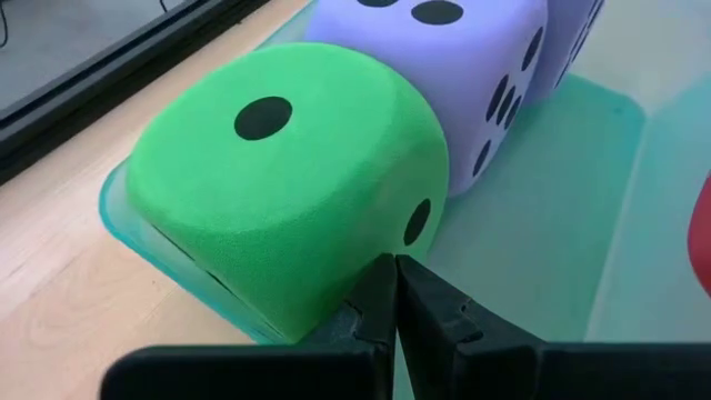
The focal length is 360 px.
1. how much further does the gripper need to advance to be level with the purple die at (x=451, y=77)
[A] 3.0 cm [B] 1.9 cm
A
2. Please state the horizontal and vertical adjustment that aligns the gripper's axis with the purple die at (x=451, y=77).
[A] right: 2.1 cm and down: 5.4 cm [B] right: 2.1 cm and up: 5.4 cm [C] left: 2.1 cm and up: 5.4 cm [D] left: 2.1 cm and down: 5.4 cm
B
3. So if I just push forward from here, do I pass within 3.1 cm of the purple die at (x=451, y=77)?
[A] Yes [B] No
B
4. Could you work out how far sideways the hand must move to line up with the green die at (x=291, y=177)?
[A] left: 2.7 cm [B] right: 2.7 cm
A
